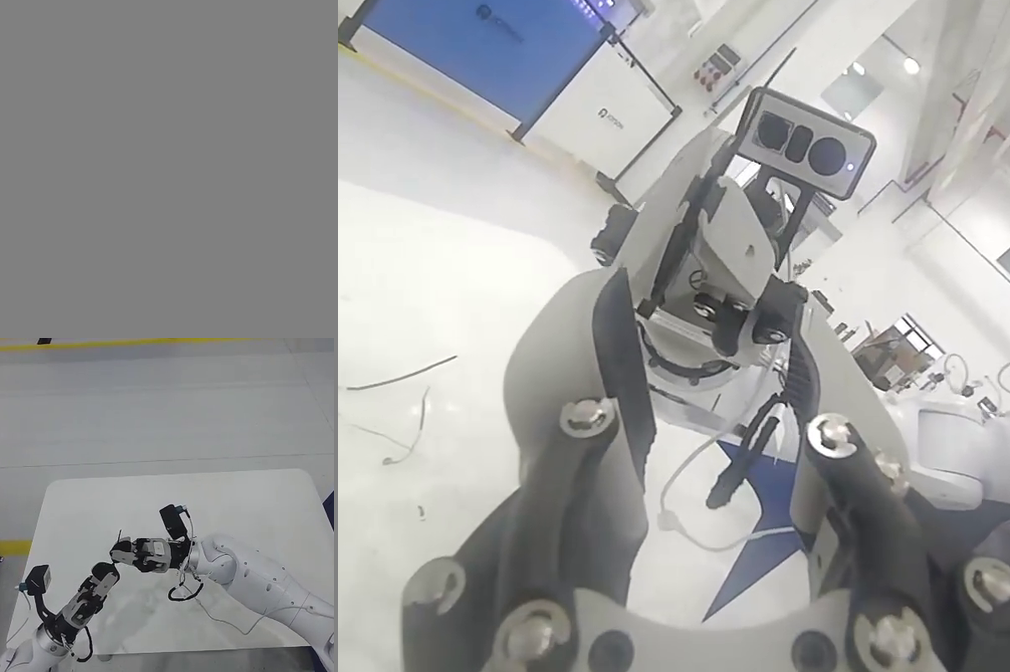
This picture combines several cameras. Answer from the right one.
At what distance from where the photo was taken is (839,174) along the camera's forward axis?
231mm

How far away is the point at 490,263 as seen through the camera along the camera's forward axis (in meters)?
0.67

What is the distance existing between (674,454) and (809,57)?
191.28 inches

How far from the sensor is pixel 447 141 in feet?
9.41

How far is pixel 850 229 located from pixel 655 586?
22.566 ft

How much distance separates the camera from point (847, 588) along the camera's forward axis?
0.221ft

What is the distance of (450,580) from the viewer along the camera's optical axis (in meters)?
0.07

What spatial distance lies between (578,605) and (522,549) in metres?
0.01

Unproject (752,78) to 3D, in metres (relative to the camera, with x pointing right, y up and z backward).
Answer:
(0.774, 2.579, -4.646)

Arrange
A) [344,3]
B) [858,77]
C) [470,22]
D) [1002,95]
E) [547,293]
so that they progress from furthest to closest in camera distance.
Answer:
[858,77]
[1002,95]
[470,22]
[344,3]
[547,293]

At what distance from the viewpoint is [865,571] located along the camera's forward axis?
0.07m

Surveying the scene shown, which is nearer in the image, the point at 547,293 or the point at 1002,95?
the point at 547,293

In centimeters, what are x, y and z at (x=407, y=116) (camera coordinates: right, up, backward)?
(-144.7, 119.3, -266.3)

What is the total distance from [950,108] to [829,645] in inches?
304.59

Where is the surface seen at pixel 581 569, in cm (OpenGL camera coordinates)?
(-1.4, -3.6, -7.6)

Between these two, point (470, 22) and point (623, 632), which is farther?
point (470, 22)

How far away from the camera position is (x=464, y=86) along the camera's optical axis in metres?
3.36

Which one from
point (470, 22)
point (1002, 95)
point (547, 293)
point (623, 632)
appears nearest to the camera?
point (623, 632)

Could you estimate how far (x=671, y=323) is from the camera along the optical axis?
0.684ft

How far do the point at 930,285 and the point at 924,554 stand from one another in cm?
696.6

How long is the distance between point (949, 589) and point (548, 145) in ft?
15.74

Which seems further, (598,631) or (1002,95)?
(1002,95)

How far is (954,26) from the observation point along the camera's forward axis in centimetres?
501.8
